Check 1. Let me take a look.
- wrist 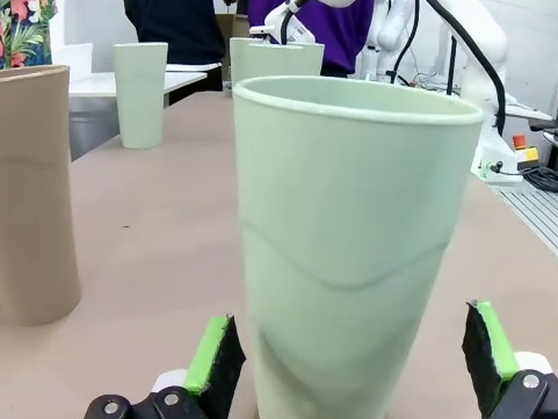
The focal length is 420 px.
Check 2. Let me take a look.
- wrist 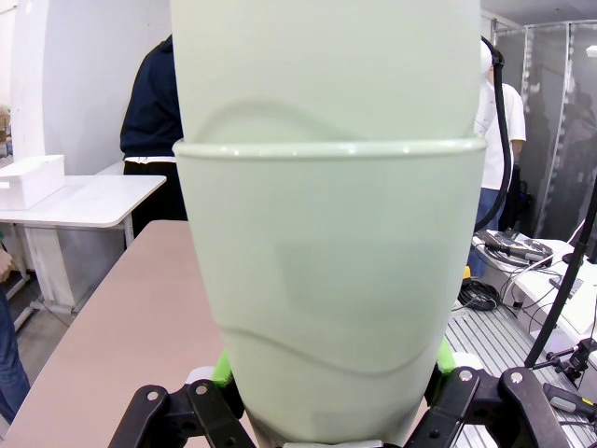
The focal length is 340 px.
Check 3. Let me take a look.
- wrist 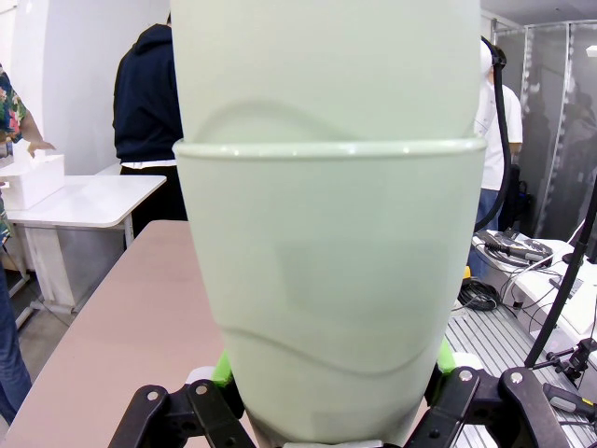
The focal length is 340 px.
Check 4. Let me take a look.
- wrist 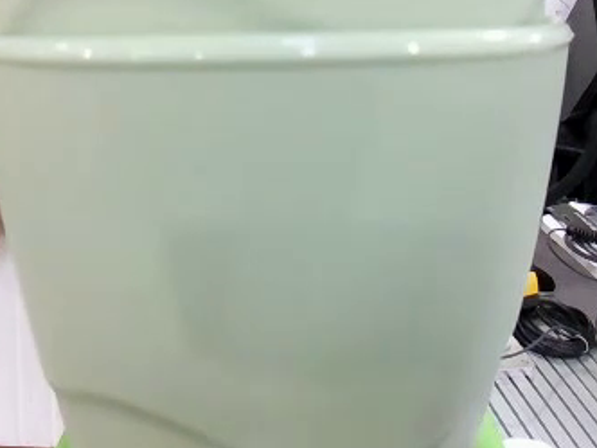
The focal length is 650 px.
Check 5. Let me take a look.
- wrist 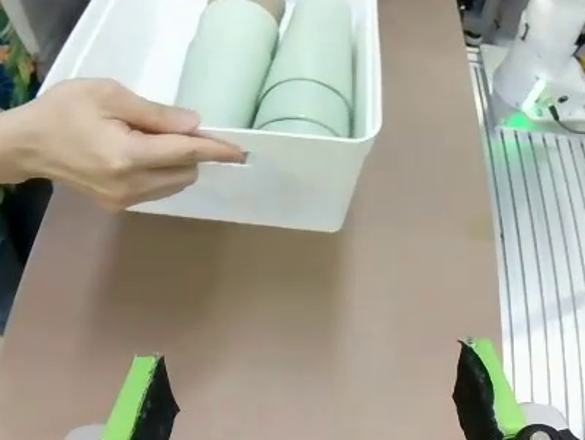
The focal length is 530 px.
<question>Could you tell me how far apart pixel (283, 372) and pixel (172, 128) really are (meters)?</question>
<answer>around 0.330 m</answer>
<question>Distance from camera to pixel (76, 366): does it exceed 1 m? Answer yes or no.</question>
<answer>no</answer>
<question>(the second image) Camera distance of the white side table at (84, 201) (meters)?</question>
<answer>around 1.114 m</answer>
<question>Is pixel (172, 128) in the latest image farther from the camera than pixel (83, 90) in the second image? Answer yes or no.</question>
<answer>no</answer>
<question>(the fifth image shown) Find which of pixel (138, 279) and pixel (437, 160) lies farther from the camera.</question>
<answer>pixel (437, 160)</answer>
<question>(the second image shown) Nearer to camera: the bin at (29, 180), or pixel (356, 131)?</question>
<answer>pixel (356, 131)</answer>
